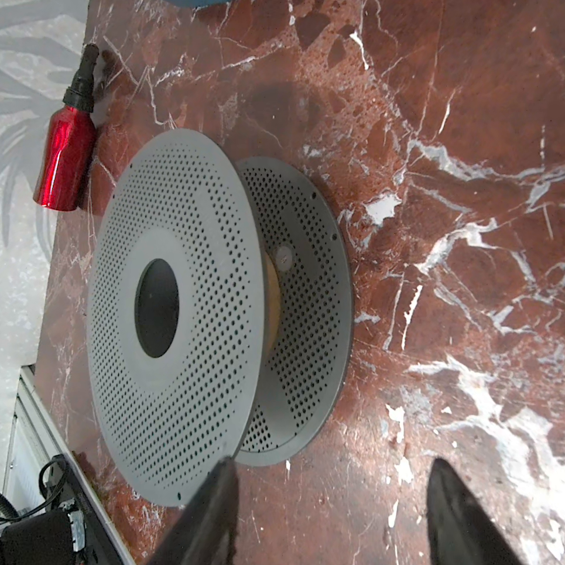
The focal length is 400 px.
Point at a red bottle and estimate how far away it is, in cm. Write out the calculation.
Pixel: (64, 157)
Endpoints: (55, 209), (91, 44)
Size in pixels = √((91 - 55)² + (209 - 44)²) = 169 px
Actual size ≈ 19.4 cm
Depth = focal length × actual size / size in pixels = 400 × 19.4 / 169 = 45.9 cm
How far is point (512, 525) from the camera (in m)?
0.16
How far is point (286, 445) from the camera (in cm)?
24.4
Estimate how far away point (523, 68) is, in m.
0.17
